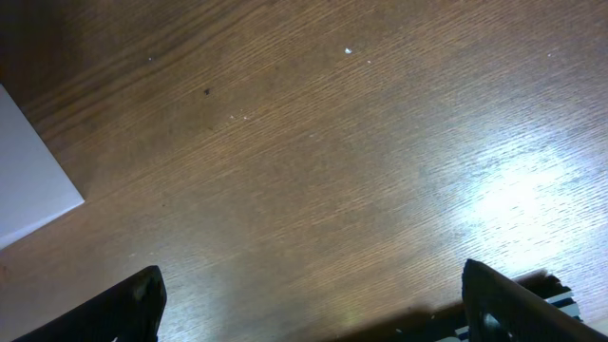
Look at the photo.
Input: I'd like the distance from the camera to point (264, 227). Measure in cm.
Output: Around 28.7 cm.
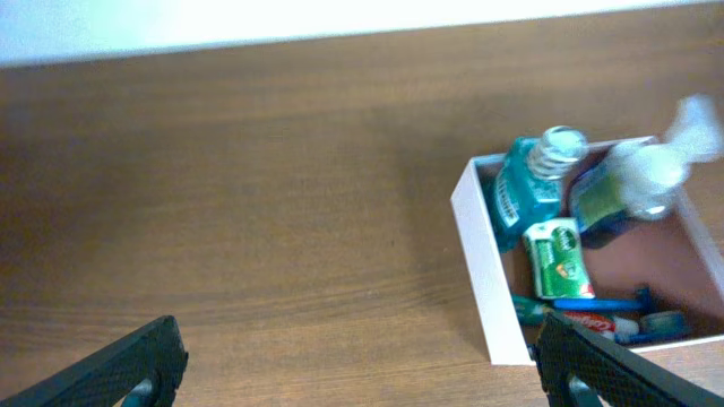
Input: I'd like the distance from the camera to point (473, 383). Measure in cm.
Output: Around 36.4 cm.
